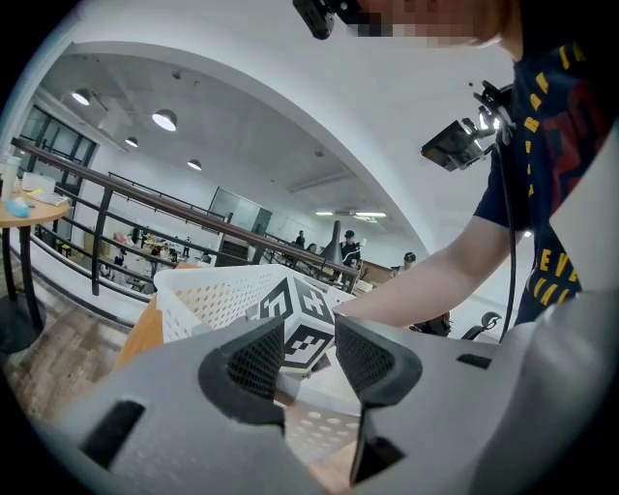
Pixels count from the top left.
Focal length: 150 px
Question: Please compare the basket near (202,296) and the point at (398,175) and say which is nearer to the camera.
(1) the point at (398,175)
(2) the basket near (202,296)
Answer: (2)

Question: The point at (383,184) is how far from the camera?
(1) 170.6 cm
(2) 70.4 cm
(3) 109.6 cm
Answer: (1)

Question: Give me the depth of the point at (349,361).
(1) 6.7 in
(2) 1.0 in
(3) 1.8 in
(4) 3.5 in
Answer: (4)

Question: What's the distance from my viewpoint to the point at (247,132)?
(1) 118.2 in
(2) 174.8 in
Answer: (1)

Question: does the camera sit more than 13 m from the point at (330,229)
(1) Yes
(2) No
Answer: (2)

